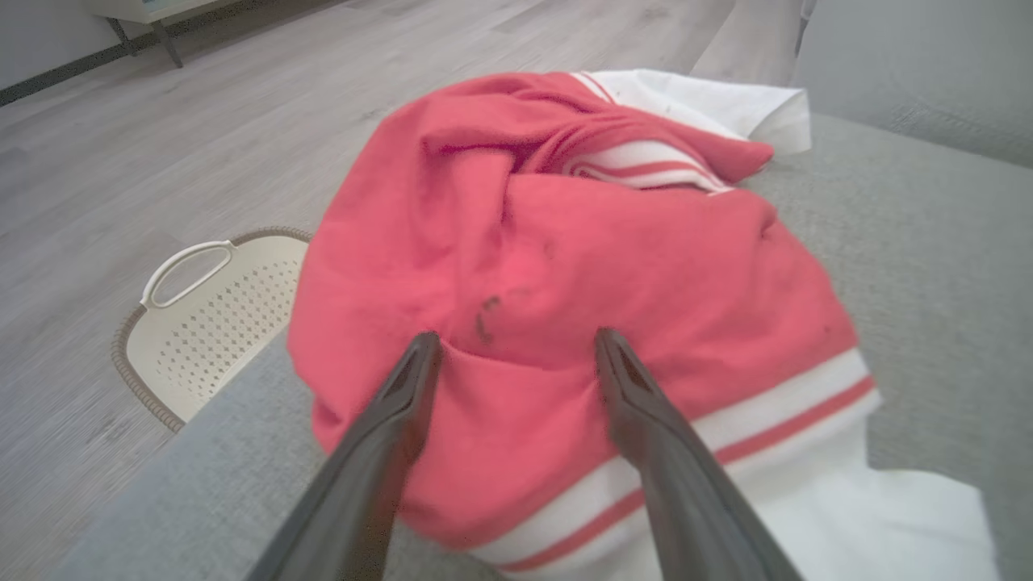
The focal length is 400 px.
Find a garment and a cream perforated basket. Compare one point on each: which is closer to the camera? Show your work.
Garment: at (566, 265), depth ≈ 9.8 cm
Cream perforated basket: at (210, 315), depth ≈ 49.3 cm
Compare the depths: 9.8 < 49.3
Answer: garment
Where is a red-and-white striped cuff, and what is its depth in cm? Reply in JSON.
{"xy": [767, 411], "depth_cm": 8.6}
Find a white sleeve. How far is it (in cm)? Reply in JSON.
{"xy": [871, 516], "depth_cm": 8.3}
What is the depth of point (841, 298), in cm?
13.3
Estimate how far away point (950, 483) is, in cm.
8.7
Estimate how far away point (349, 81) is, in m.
1.13
